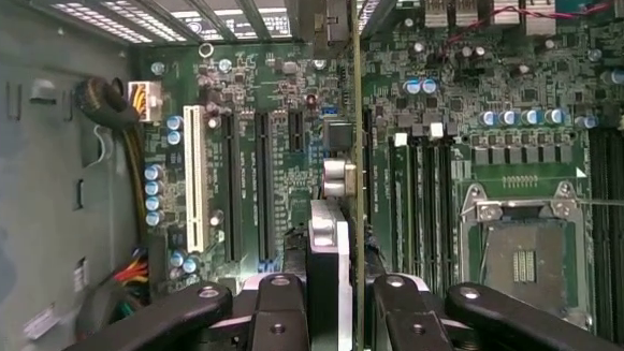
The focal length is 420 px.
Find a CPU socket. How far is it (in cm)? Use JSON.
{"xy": [525, 254], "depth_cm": 25.7}
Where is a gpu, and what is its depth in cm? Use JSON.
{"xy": [334, 264], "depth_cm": 11.7}
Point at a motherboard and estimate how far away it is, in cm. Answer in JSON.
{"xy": [290, 103], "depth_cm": 26.1}
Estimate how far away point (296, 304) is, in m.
0.10
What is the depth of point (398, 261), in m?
0.26
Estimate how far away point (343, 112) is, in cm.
26.1
